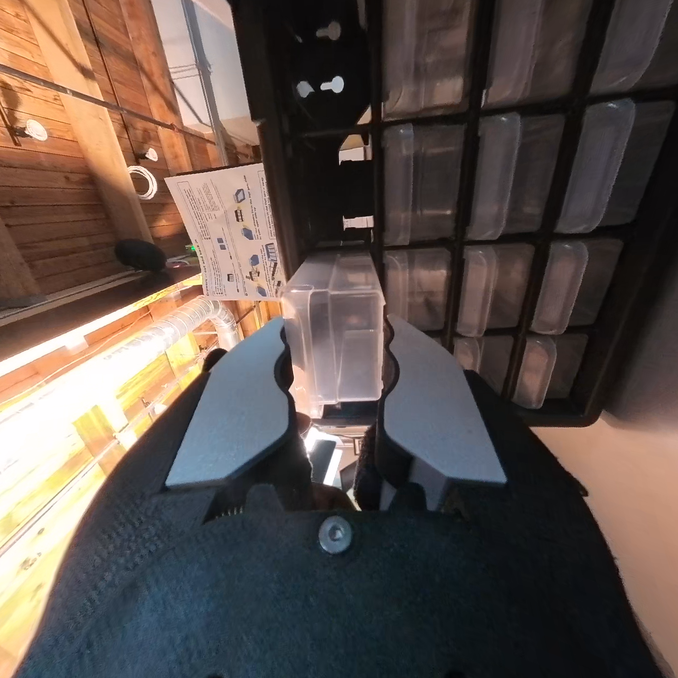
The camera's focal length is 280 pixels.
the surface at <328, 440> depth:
886 millimetres
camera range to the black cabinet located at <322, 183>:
182 millimetres
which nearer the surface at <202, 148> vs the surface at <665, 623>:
The surface at <665, 623>
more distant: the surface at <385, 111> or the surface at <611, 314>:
The surface at <611, 314>
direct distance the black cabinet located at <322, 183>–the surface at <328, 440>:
818 millimetres
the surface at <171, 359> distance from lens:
3604 millimetres
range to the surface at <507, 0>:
115 millimetres
